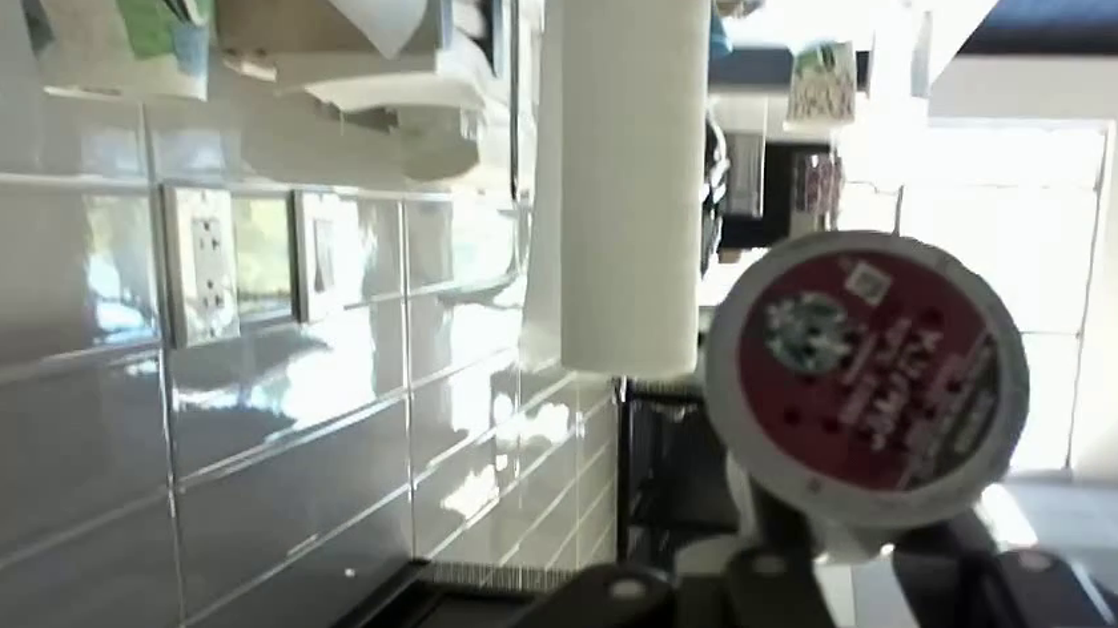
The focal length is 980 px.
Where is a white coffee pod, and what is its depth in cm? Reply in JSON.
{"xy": [868, 502], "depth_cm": 13.4}
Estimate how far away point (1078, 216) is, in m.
4.373
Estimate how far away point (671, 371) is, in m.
0.671
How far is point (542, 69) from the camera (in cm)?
63.8
